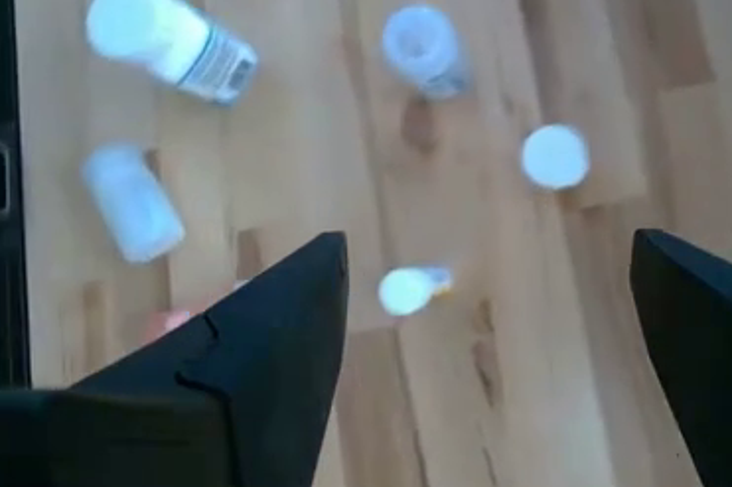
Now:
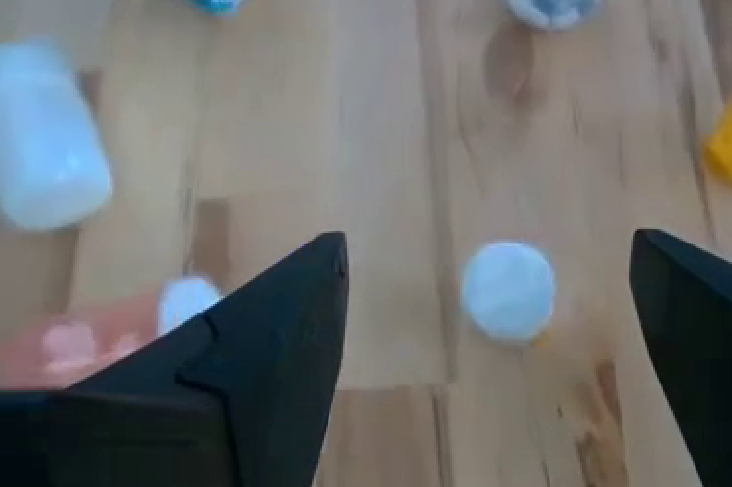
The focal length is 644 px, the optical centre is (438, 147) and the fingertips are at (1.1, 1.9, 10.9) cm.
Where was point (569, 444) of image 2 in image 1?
[467, 348]
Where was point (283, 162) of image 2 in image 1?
[284, 201]
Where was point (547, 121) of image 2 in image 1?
[442, 159]
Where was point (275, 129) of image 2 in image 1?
[276, 179]
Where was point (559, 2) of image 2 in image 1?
[443, 84]
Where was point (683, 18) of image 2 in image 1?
[522, 86]
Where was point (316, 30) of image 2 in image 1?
[292, 108]
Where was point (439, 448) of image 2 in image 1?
[398, 359]
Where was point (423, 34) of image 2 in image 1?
[360, 103]
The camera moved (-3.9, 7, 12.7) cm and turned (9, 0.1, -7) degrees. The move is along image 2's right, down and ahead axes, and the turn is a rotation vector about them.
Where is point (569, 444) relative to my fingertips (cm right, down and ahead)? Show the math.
Match in image 1: (467, 348)
Lens distortion: small
Without the rotation = (467, 348) rotated by (-9, -0.1, 7) degrees = (435, 468)
Shift in x = 435 - 569 = -134 px
Pixels from centre = 435 - 438 = -3 px
Depth = (focal length * move right - pixels from centre * move ahead) / shift = (644 * (-3.9) - (-3) * 12.7) / (-134) = (-2511.6 - (-38.1)) / (-134) = -2473.5 / (-134) = 18.5 cm
Right of the camera = (x - centre x) * depth / focal length = (569 - 438) * 18.5 / 644 = 3.8 cm
Down from the camera = (y - centre y) * depth / focal length = (444 - 147) * 18.5 / 644 = 8.5 cm
Offset = (right, down, depth) - fingertips = (3.8, 8.5, 18.5) - (1.1, 1.9, 10.9) = (2.7, 6.6, 7.6) cm
Between the fingers? no
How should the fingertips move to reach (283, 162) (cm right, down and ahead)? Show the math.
Match in image 1: (284, 201)
Lens distortion: small
Without the rotation = (284, 201) rotated by (-9, -0.1, 7) degrees = (267, 285)
Shift in y = 285 - 162 = 123 px
Pixels from centre = 285 - 147 = 138 px
Depth = (focal length * move down - pixels from centre * move ahead) / shift = (644 * 7 - 138 * 12.7) / 123 = (4508 - 1752.6) / 123 = 2755.4 / 123 = 22.4 cm
Right of the camera = (x - centre x) * depth / focal length = (283 - 438) * 22.4 / 644 = -5.4 cm
Down from the camera = (y - centre y) * depth / focal length = (162 - 147) * 22.4 / 644 = 0.5 cm
Offset = (right, down, depth) - fingertips = (-5.4, 0.5, 22.4) - (1.1, 1.9, 10.9) = (-6.5, -1.4, 11.5) cm
Between the fingers? no
